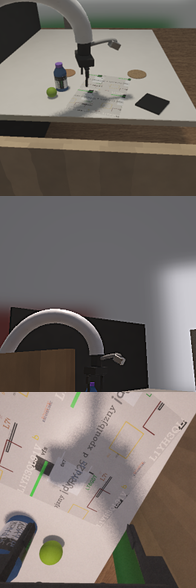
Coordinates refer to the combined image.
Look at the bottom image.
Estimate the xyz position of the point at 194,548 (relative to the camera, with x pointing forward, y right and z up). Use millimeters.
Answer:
(506, 329, -198)

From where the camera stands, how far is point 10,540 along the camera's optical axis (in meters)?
0.20

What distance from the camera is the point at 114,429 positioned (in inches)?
7.60

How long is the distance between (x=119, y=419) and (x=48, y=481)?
13.6 cm

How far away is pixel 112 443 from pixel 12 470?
0.15m

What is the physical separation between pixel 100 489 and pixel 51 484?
3.04 inches

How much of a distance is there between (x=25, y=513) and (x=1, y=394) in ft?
0.58

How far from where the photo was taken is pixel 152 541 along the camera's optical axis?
722mm

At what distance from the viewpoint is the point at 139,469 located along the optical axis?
0.729ft

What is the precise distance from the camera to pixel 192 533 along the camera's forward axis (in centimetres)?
52.9

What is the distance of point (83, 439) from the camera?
7.73 inches

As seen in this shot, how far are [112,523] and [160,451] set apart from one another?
0.479 feet

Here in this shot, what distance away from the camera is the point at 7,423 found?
0.18 meters

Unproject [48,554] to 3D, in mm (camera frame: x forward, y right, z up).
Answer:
(248, -86, -112)

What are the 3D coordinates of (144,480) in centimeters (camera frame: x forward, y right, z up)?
(23.2, 7.3, 1.5)

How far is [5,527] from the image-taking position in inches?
8.79

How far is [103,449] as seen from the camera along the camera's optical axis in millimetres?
205
